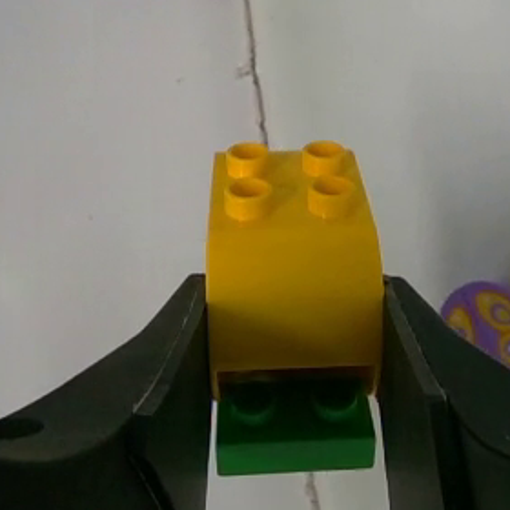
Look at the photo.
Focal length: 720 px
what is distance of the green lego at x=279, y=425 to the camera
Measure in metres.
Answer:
approx. 0.136 m
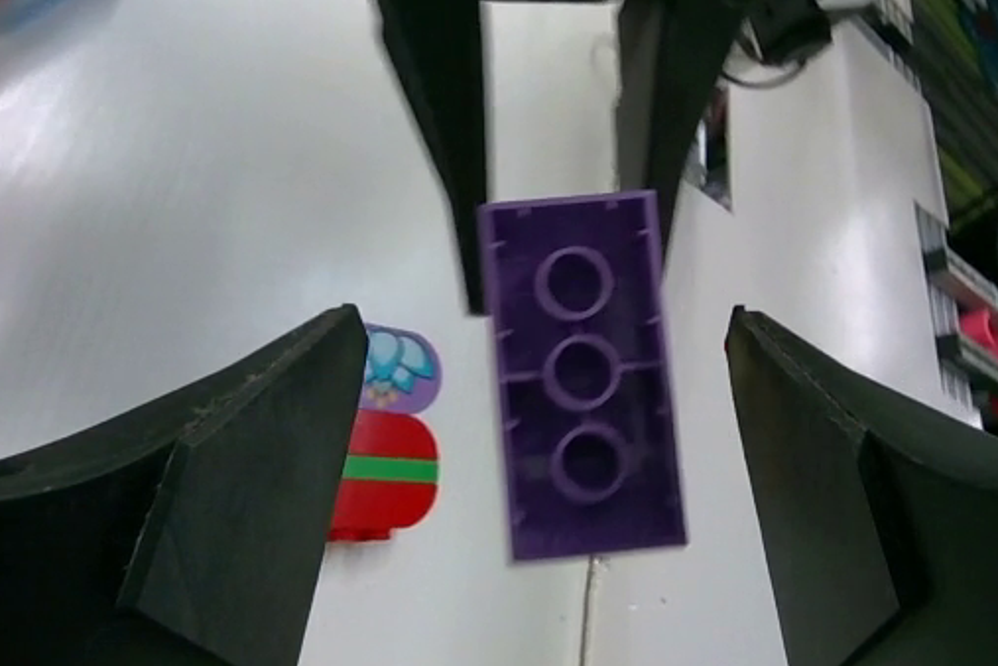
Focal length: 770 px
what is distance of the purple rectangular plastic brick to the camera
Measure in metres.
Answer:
approx. 0.145 m
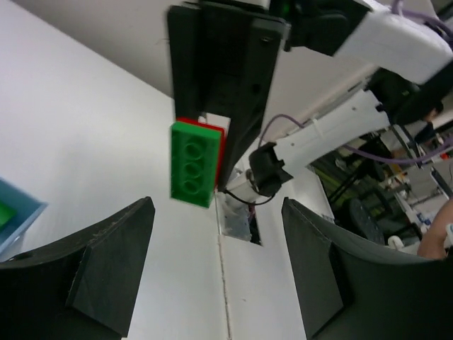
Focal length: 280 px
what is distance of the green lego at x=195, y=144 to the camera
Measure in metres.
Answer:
approx. 0.176 m
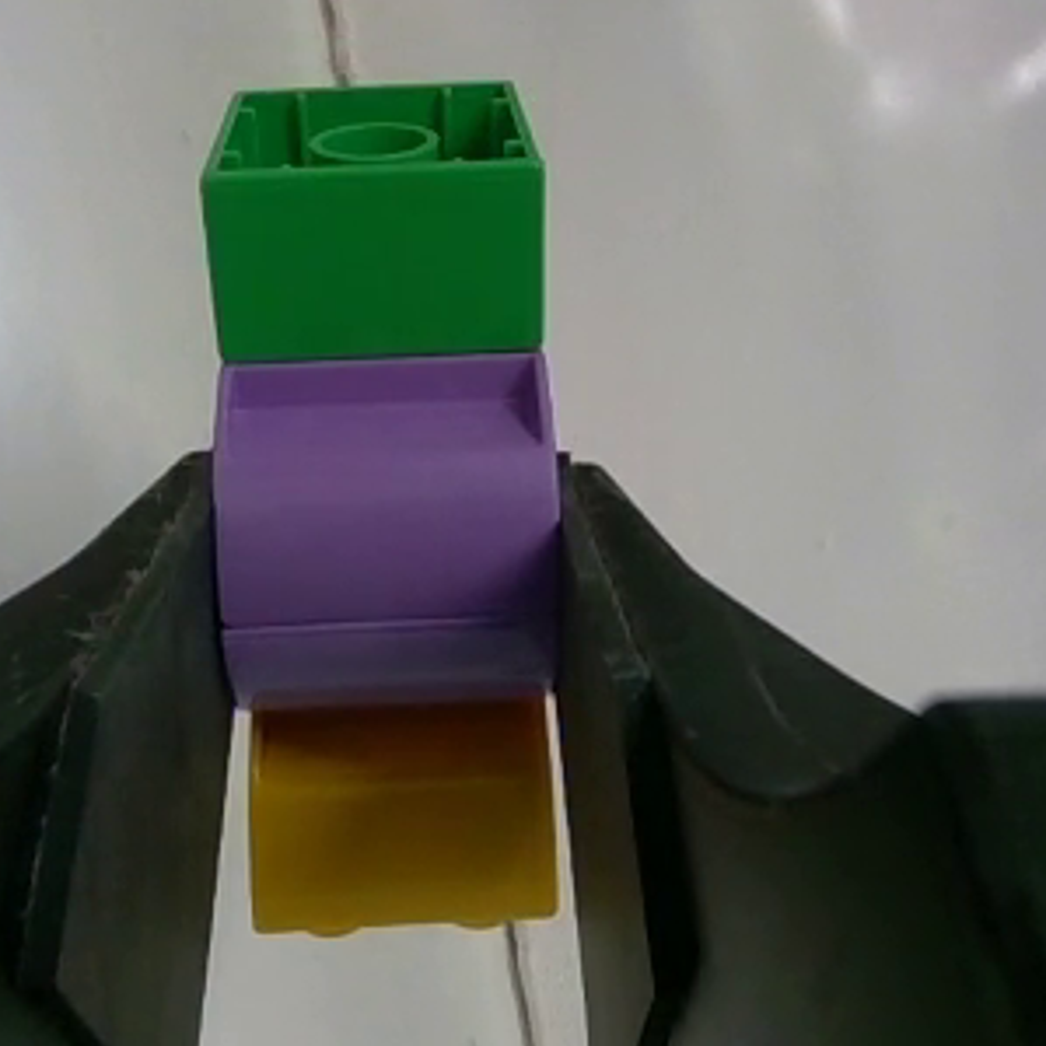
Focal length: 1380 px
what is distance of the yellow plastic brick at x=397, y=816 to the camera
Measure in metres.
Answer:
approx. 0.139 m
